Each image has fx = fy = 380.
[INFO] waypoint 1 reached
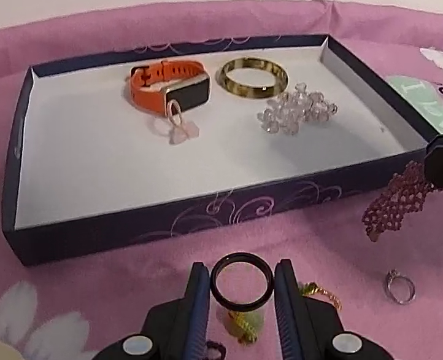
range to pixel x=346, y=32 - 44cm
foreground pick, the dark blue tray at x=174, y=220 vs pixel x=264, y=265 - Pixel x=264, y=265
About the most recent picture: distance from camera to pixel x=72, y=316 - 17cm
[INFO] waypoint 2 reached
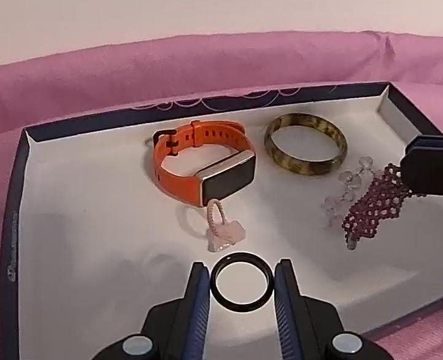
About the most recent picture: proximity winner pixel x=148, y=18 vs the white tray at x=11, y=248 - The white tray at x=11, y=248
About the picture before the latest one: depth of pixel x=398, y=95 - 29cm
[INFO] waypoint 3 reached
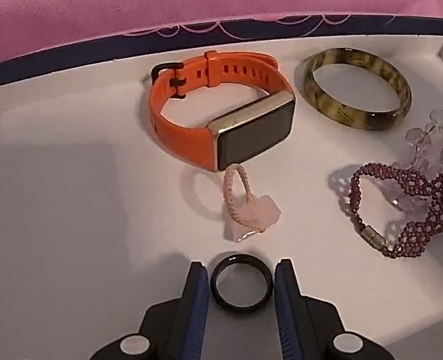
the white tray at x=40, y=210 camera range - 15cm
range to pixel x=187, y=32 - 18cm
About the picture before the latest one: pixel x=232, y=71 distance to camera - 33cm
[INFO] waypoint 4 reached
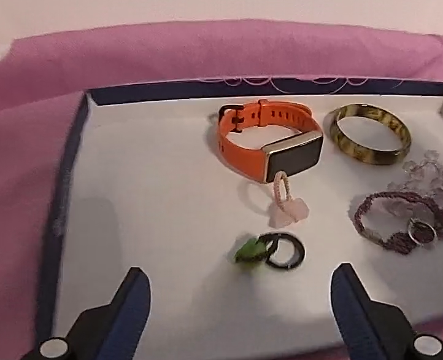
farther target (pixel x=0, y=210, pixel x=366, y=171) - Pixel x=366, y=171
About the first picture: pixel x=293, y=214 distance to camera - 23cm
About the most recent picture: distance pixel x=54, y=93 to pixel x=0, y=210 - 14cm
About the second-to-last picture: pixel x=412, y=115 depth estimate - 19cm
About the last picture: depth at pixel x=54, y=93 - 30cm
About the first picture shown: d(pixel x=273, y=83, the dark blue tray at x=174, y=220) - 19cm
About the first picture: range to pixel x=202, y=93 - 30cm
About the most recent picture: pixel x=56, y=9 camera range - 28cm
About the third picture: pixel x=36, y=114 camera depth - 18cm
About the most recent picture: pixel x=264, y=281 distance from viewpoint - 18cm
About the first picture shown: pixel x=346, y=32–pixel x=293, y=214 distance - 32cm
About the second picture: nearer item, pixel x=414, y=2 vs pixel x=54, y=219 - Pixel x=54, y=219
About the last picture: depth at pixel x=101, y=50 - 29cm
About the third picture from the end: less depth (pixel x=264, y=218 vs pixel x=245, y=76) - Pixel x=264, y=218
